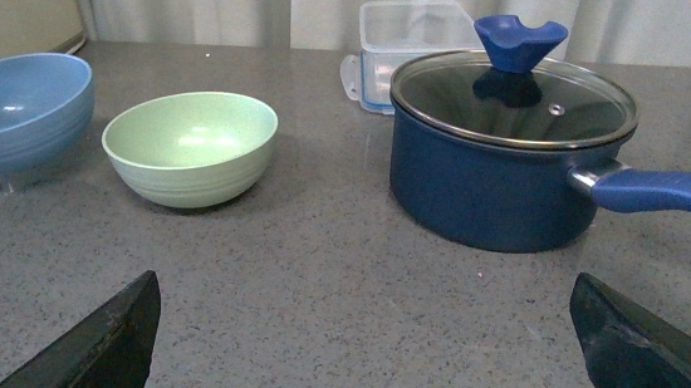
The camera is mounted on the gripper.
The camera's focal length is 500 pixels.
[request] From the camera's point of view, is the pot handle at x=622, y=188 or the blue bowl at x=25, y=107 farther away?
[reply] the blue bowl
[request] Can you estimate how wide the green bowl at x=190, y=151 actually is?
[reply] 0.123 meters
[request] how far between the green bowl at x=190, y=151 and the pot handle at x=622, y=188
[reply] 0.327 meters
